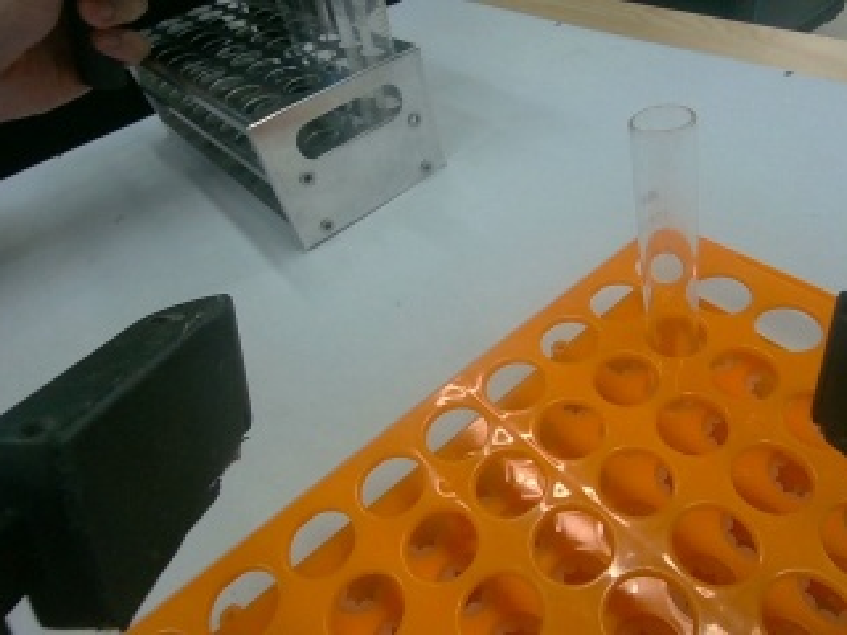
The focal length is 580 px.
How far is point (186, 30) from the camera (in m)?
0.393
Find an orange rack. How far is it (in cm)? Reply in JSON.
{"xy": [607, 490], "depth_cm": 14.4}
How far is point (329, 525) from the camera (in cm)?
17.5
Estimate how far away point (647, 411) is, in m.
0.155
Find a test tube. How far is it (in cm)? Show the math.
Position in the image: (663, 125)
Endpoints: (639, 232), (697, 228)
Size in pixels = √((697 - 639)² + (232 - 228)²) = 58 px
Real size ≈ 1.4 cm
Distance from the camera = focal length × real size / size in pixels = 580 × 1.4 / 58 = 14.0 cm
